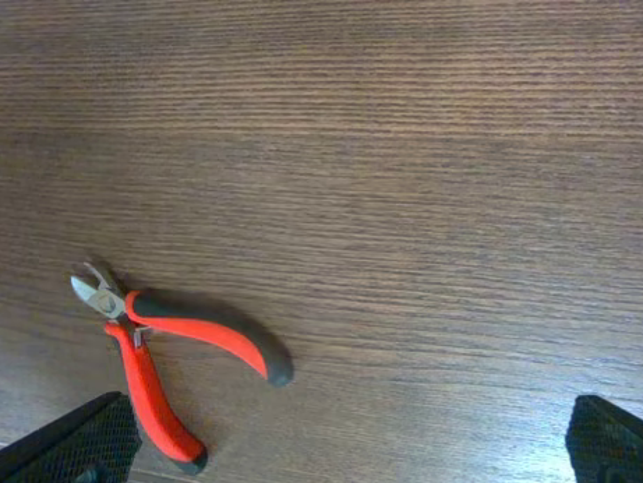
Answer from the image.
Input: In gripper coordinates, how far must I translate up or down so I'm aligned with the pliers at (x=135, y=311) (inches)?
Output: down by 1.5in
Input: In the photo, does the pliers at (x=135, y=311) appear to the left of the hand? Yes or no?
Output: yes
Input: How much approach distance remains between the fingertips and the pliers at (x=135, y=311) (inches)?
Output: around 4.0in
